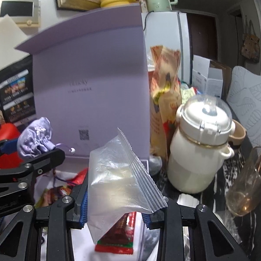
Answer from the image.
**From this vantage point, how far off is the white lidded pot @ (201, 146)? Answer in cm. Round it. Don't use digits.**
sixteen centimetres

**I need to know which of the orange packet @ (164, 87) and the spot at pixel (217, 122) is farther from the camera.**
the orange packet @ (164, 87)

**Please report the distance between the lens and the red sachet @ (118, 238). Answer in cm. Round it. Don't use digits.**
fifteen centimetres

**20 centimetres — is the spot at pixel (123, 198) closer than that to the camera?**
yep

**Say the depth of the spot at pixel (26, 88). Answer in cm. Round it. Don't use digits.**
twenty-one centimetres

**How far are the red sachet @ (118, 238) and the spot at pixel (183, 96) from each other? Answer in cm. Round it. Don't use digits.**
forty-five centimetres

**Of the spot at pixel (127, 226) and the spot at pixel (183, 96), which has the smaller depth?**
the spot at pixel (127, 226)

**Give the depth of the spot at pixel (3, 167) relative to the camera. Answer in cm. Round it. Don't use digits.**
fifteen centimetres

